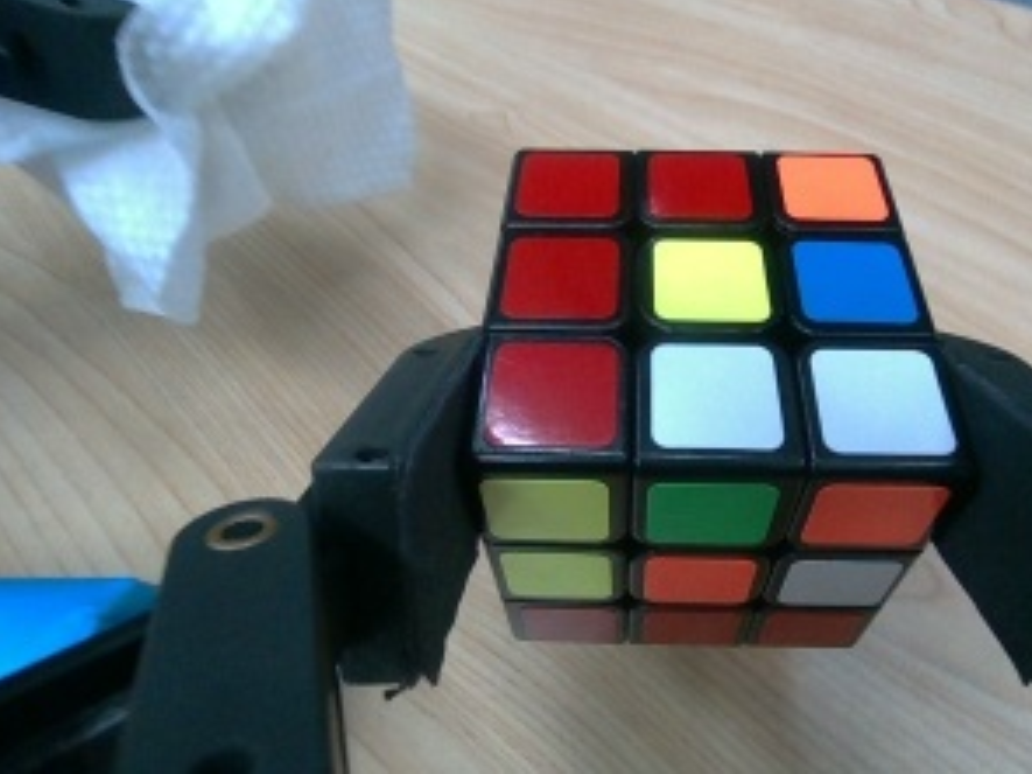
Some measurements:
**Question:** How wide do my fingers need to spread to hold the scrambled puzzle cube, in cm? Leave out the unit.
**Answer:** 4.7

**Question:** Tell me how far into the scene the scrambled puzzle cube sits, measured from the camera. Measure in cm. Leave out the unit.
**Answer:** 7.7

